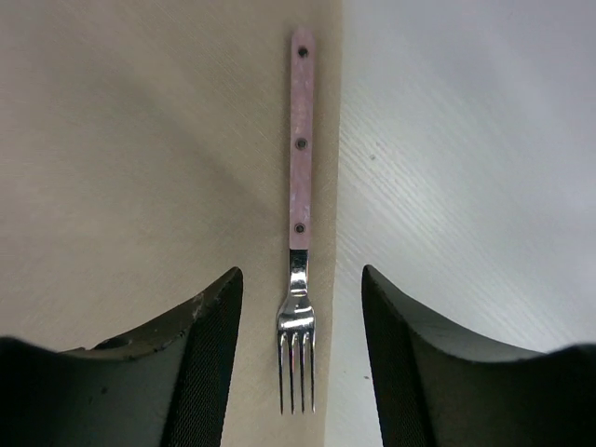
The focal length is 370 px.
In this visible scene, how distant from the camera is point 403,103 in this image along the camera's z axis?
0.204 metres

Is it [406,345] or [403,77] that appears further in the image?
[403,77]

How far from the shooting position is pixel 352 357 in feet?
0.788

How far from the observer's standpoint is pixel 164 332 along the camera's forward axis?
0.266 feet

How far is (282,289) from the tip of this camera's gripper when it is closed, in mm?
74

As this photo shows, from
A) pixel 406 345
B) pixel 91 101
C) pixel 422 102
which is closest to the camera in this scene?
pixel 406 345

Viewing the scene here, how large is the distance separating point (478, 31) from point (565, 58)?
5.8 cm

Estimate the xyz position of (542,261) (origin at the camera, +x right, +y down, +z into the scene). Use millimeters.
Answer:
(162, 24, 244)

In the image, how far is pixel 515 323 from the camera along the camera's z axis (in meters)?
0.254

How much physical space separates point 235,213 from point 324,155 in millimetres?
59

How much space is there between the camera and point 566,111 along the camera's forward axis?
0.219 meters

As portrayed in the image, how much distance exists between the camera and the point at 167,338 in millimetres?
77

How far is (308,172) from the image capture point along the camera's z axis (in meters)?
0.203

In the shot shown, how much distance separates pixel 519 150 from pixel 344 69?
12.0cm

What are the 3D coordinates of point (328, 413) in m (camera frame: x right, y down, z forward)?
(0.017, 0.128, 0.248)

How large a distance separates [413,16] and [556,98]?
0.102 m

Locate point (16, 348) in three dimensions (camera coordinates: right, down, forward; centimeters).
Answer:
(-3.0, 1.3, 3.8)

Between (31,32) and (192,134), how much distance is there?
85 millimetres

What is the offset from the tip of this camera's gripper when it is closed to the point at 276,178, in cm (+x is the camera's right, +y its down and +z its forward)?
(-1.3, -4.5, 5.4)

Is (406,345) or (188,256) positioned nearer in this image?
(406,345)

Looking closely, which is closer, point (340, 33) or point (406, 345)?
point (406, 345)

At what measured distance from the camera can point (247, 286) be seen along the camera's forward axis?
0.709ft

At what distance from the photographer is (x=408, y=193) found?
0.715 feet

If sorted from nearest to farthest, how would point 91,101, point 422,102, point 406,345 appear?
point 406,345 → point 91,101 → point 422,102

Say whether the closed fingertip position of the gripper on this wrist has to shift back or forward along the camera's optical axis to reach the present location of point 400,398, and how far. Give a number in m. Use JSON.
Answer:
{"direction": "back", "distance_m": 0.063}

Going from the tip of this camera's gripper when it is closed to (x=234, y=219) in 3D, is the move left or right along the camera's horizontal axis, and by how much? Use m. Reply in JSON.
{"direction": "left", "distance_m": 0.037}

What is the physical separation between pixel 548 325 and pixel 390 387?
226mm
